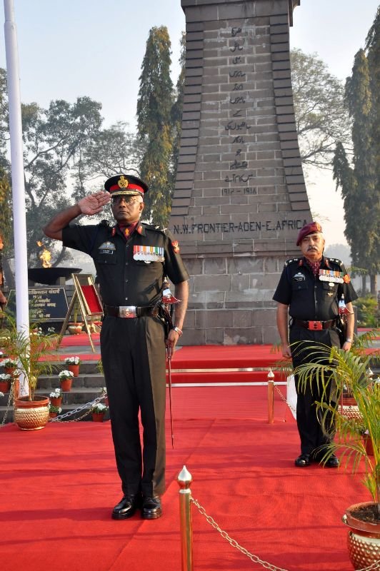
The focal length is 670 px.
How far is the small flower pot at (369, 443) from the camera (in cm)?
557.2
